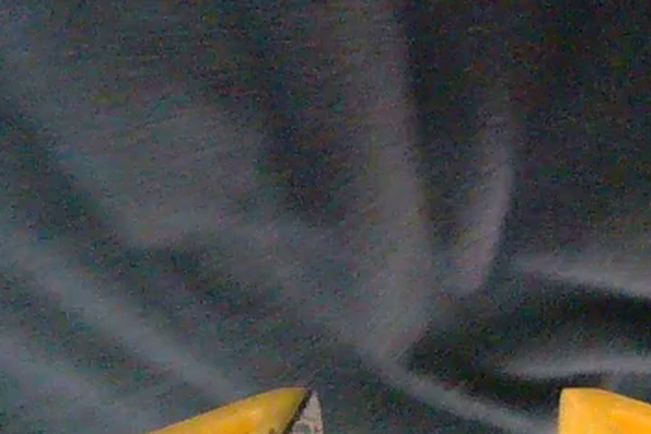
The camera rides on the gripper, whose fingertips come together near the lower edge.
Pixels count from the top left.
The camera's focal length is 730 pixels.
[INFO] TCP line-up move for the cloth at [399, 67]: 0.01 metres left; 0.03 metres up
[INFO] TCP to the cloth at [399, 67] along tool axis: 0.04 metres
